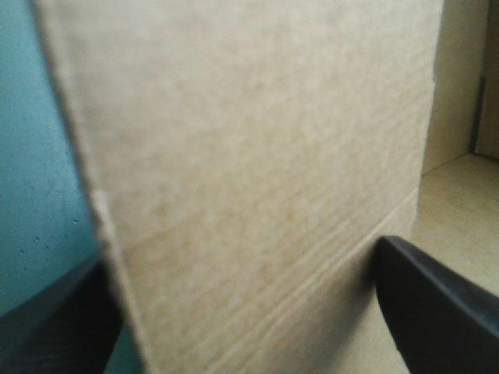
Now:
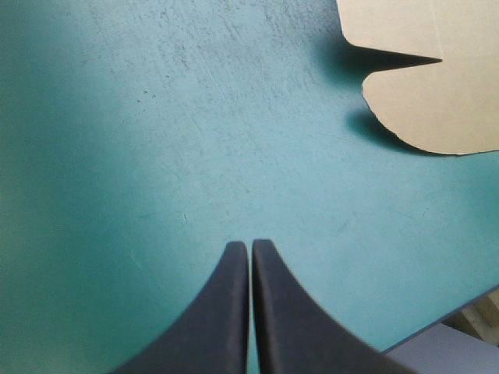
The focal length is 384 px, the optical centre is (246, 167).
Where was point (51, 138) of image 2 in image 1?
out of view
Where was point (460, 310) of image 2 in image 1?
out of view
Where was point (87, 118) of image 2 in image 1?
out of view
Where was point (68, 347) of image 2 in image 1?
out of view
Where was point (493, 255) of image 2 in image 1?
out of view
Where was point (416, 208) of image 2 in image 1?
out of view
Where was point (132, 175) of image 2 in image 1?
out of view
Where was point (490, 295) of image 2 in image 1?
out of view
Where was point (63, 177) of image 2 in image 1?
out of view
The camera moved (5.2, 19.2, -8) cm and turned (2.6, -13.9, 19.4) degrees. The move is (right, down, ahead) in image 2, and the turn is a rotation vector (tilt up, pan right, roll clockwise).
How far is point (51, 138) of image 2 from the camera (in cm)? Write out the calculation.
Same point in image 1: out of view, so can't triangulate
Depth ≈ 38.2 cm
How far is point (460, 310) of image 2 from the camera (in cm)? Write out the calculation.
Same point in image 1: out of view, so can't triangulate
Depth ≈ 32.2 cm
